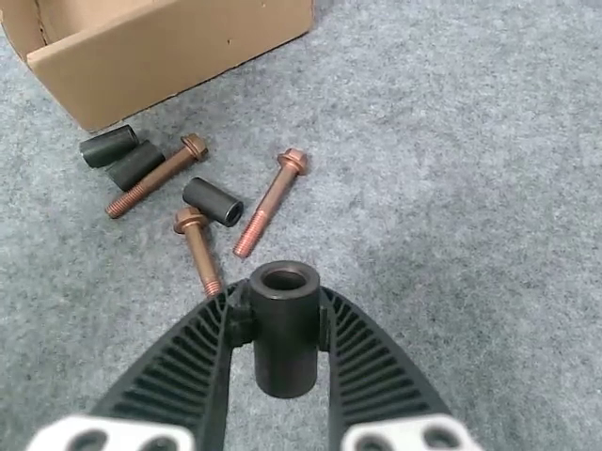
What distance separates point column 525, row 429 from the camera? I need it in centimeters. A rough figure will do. 21 cm
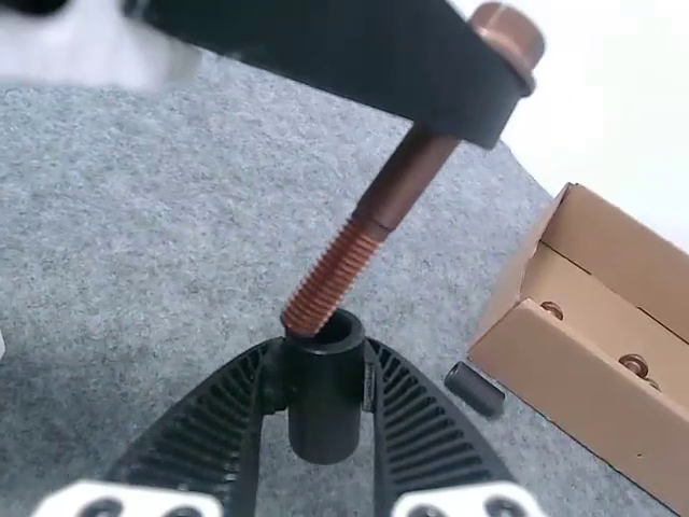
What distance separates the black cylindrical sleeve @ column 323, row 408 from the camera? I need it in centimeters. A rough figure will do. 12 cm
